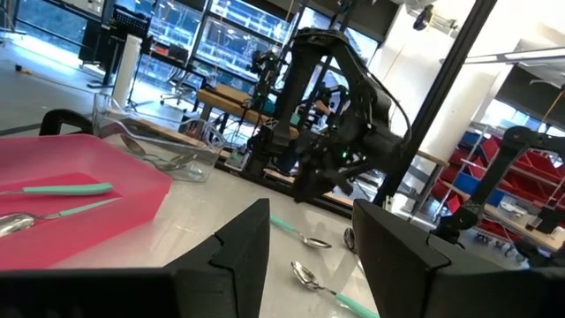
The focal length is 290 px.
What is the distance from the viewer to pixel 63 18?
3988mm

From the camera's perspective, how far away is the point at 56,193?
0.397 meters

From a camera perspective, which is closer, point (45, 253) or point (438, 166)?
point (45, 253)

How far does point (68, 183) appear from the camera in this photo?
0.441 metres

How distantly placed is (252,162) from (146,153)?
27.4cm

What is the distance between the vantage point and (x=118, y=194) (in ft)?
1.517

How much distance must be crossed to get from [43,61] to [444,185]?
5613 mm

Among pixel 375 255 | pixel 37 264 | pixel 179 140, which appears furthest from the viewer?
pixel 179 140

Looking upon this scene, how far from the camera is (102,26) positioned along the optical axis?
347.7 centimetres

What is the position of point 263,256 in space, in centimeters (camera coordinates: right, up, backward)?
(-0.7, -2.9, -8.8)

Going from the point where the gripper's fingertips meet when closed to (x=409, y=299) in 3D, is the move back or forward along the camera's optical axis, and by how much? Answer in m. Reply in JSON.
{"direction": "back", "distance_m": 0.042}

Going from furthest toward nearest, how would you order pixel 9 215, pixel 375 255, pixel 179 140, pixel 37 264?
1. pixel 179 140
2. pixel 9 215
3. pixel 37 264
4. pixel 375 255

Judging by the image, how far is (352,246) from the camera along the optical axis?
631 mm

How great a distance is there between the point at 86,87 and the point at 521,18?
17.720 feet

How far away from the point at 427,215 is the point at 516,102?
272.1 centimetres

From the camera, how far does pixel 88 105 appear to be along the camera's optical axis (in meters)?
3.086

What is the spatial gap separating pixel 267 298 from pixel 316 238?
217 mm

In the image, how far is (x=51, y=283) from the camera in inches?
1.39

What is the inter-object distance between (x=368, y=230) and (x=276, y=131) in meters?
0.649

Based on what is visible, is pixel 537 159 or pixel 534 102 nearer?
pixel 537 159

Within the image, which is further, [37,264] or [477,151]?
[477,151]

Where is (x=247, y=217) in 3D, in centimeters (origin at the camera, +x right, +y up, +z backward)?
(-1.1, -1.7, -8.7)

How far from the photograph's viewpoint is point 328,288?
46.8cm

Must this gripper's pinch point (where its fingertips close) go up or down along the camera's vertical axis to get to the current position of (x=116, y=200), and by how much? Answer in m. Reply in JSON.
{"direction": "down", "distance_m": 0.029}

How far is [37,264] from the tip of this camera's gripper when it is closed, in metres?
0.325

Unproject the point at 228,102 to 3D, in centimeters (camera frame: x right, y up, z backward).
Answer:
(-39.7, 41.5, -198.5)

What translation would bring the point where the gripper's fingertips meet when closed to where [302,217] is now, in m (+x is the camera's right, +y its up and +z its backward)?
(0.030, -0.115, -0.576)
